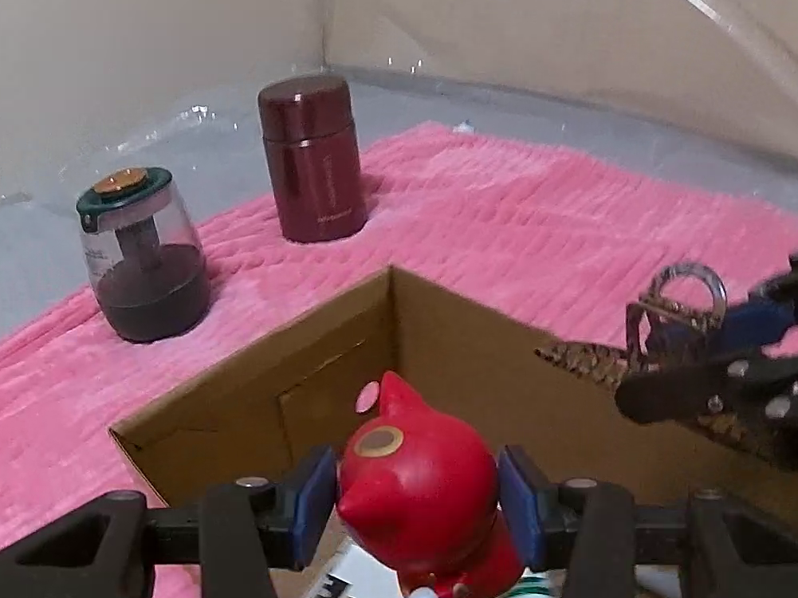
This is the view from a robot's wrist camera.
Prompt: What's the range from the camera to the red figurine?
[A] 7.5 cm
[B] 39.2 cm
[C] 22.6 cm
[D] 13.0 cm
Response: [D]

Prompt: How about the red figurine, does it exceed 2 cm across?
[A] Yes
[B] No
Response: [A]

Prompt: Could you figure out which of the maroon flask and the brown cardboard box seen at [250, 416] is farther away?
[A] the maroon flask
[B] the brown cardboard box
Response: [A]

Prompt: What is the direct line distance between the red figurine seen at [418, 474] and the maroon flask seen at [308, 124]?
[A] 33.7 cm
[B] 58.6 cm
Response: [B]

